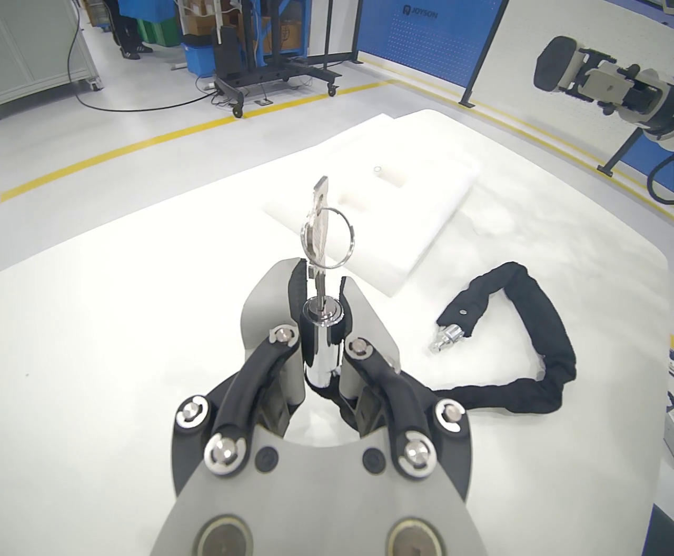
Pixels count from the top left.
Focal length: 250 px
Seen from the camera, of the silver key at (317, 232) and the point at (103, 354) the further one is the point at (103, 354).
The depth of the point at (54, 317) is 21.1 centimetres.
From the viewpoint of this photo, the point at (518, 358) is 25.5 centimetres away.
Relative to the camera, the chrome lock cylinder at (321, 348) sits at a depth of 10.6 centimetres.
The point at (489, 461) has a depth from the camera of 19.4 centimetres.
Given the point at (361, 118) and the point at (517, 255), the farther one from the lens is the point at (361, 118).
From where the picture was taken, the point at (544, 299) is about 27.2 centimetres away.
